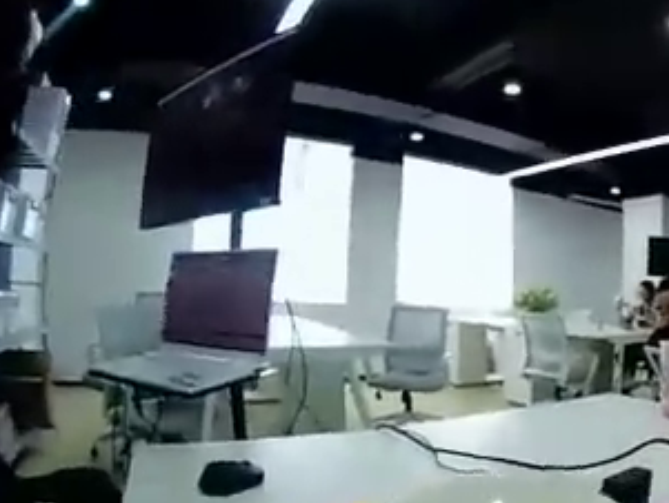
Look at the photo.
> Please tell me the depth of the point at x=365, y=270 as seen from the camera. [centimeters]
Roughly 502.8 centimeters from the viewpoint.
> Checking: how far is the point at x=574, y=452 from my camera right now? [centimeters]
Looks like 66.4 centimeters.
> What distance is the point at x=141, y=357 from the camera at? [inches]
Maybe 39.1 inches.
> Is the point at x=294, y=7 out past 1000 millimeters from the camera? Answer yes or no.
yes
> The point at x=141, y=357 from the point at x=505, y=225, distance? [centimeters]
Just about 551.3 centimeters.
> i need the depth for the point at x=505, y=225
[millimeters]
Depth: 5790 millimeters.
